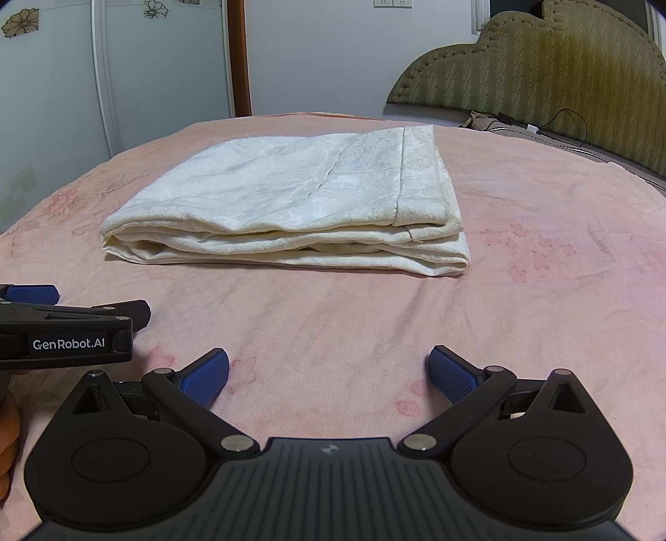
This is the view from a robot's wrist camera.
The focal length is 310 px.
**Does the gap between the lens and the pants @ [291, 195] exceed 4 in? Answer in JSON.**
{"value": true}

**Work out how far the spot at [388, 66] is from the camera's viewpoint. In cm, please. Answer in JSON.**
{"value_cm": 111.3}

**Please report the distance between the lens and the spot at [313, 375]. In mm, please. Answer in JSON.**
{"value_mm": 140}

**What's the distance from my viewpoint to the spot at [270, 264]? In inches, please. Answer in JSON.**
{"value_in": 8.0}

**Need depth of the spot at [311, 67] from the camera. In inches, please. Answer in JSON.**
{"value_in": 47.1}

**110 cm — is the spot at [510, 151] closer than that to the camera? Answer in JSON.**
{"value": true}

